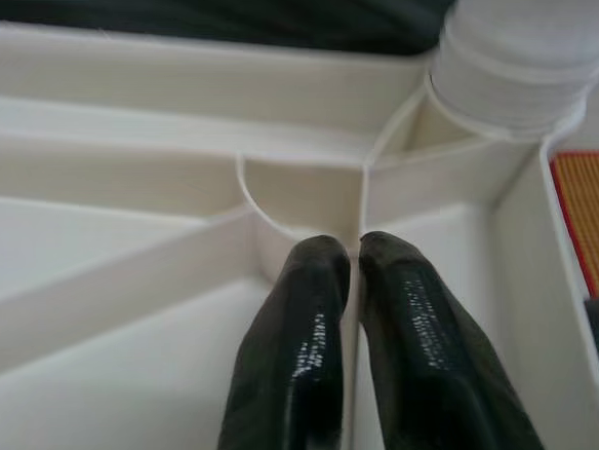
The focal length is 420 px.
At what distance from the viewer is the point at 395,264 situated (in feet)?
0.228

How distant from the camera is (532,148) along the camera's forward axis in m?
0.137

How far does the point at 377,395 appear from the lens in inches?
2.40

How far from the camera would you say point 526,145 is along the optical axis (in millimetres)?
137

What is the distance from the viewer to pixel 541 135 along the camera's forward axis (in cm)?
13.5

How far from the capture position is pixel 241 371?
6.5 cm

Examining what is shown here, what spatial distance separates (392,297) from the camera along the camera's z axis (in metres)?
0.063

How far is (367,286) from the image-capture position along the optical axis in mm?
71
